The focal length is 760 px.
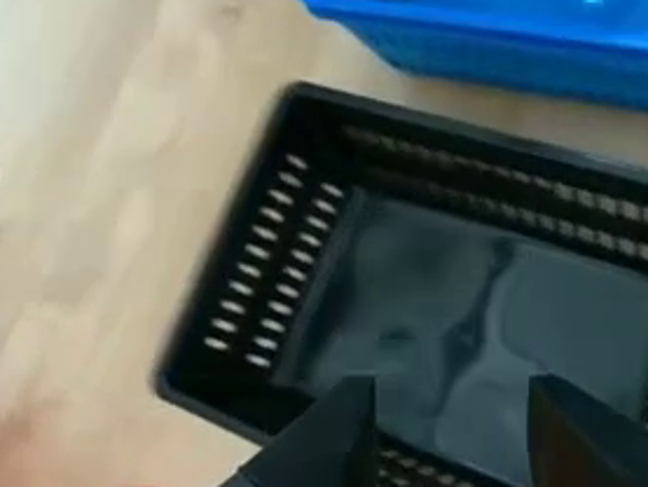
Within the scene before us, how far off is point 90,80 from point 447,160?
0.206 m

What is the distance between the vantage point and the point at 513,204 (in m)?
0.252

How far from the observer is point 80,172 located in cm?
36.3

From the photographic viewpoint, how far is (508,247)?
27.2cm

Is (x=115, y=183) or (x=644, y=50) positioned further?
(x=115, y=183)

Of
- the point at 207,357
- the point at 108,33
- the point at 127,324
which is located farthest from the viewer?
the point at 108,33

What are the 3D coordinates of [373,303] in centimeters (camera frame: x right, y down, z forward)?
(1.9, 2.3, 28.6)

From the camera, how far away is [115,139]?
1.185 ft

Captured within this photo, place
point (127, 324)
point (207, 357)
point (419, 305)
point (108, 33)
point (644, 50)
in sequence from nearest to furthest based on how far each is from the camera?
point (644, 50), point (207, 357), point (419, 305), point (127, 324), point (108, 33)

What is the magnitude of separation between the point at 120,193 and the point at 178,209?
0.109 feet

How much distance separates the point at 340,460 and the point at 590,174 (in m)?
0.168

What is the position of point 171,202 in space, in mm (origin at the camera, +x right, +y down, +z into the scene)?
(-65, -17, 338)

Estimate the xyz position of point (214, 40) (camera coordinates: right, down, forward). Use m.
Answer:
(-0.049, -0.092, 0.357)

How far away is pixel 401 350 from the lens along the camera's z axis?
0.277 metres

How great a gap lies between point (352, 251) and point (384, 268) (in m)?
0.015

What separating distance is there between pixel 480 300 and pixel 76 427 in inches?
6.95

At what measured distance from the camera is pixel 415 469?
24.9cm

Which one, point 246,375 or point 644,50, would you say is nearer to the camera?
point 644,50

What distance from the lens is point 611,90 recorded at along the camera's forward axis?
25.5 centimetres

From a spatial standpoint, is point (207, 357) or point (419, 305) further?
point (419, 305)

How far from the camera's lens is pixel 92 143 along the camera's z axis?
1.198 ft

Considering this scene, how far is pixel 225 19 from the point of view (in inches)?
14.08

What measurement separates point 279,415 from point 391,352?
5.0 centimetres
